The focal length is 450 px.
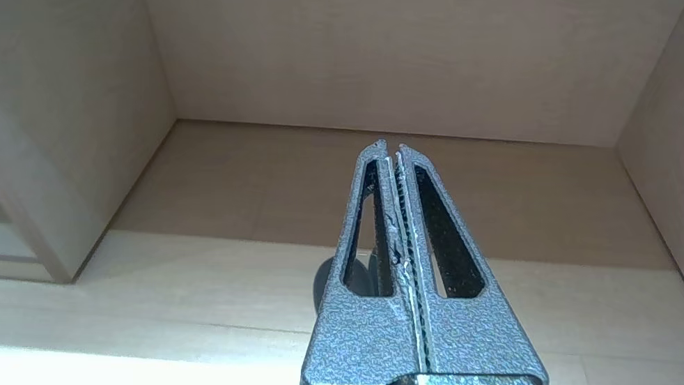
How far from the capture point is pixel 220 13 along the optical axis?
100.8cm

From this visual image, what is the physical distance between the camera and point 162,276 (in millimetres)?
879

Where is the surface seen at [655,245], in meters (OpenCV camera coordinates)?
(0.650, 0.111, 0.907)

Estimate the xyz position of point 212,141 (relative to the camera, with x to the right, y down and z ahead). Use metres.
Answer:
(-0.331, -0.131, 1.158)

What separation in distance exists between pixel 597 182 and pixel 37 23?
1164mm

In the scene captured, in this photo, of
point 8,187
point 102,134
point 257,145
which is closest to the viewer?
point 8,187

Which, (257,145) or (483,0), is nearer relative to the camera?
(483,0)

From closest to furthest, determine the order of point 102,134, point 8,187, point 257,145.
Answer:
point 8,187 < point 102,134 < point 257,145

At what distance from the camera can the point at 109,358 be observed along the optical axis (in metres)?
0.77

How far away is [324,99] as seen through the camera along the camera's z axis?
1.13m

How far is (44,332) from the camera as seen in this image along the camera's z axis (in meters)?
0.80

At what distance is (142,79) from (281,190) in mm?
405

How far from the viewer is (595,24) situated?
91.4 centimetres

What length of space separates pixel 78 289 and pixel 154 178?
301 millimetres

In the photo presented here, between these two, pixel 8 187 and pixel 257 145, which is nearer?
pixel 8 187

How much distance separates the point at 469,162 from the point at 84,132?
2.734 ft

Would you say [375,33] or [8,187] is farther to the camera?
[375,33]

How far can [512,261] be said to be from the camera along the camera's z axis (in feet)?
2.91

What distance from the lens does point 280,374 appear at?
74.7cm

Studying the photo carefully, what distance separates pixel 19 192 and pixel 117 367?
32.0cm

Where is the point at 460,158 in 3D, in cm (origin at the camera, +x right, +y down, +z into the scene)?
(29.2, -8.5, 110.0)

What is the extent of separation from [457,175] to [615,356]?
1.585 ft

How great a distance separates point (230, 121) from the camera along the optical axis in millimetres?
1209
